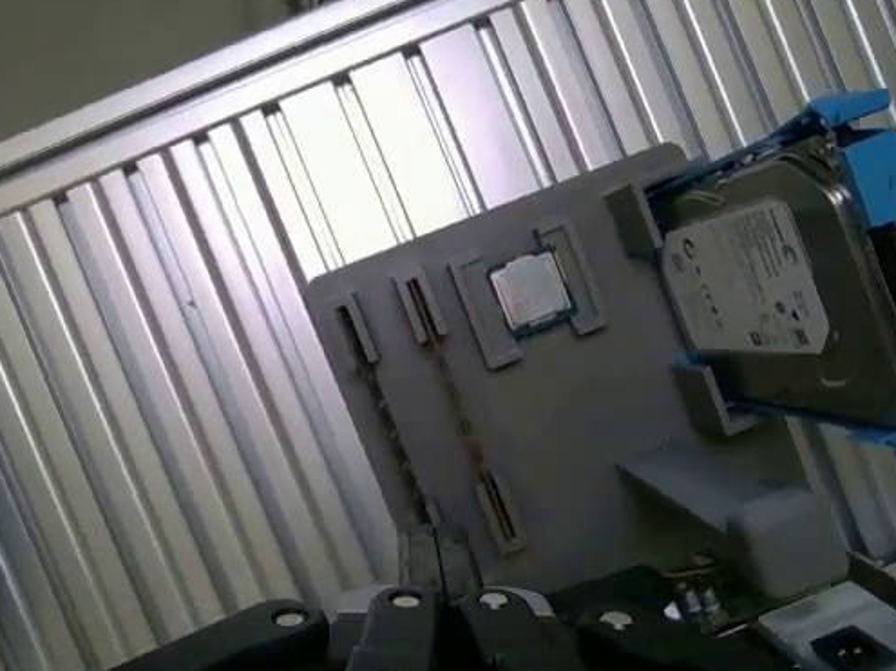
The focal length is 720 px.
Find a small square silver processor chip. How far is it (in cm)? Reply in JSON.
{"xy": [529, 284], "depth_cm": 35.2}
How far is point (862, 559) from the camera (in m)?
0.266
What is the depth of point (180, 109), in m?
0.374
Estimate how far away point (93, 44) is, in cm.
113.6
